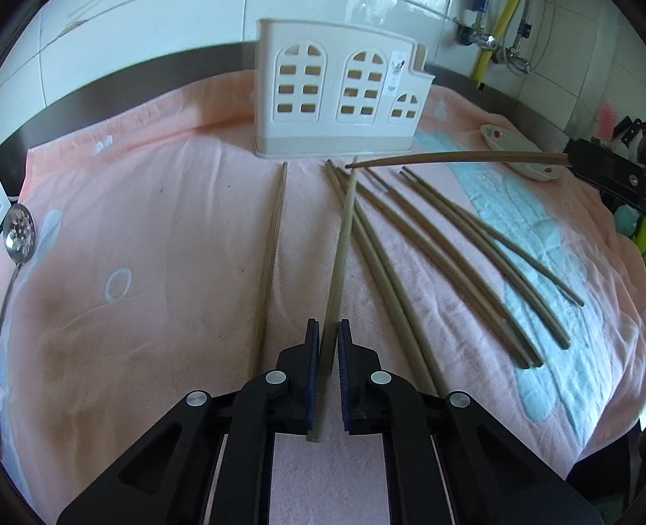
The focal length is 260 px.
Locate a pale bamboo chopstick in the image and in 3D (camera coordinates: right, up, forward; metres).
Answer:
(341, 260), at (0.011, 0.001, 0.160)

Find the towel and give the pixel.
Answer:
[139, 226]

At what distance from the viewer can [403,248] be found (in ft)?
0.595

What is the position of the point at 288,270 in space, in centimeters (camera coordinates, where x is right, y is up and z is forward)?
(-2.1, -0.5, 15.8)

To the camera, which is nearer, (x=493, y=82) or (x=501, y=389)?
(x=501, y=389)

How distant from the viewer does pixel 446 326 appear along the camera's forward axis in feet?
0.471

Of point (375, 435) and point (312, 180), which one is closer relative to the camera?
point (375, 435)

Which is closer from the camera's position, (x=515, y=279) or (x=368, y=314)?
(x=368, y=314)

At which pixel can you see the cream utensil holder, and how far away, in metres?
(341, 87), 0.198 metres

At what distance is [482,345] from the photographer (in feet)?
0.449

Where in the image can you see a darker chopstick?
(456, 157)

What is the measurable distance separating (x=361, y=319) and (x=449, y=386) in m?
0.066

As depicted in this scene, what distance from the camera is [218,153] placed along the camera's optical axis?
0.238m

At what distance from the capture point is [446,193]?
0.243m

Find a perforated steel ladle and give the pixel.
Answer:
(18, 239)

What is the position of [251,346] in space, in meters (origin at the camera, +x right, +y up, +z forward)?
(-0.037, -0.043, 0.124)

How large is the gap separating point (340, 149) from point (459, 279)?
0.177 m

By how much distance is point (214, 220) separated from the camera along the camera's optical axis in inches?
6.96

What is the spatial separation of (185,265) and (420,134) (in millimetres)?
369

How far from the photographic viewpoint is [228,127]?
280mm

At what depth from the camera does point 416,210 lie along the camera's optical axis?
0.206 m

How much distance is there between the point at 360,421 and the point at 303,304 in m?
0.086
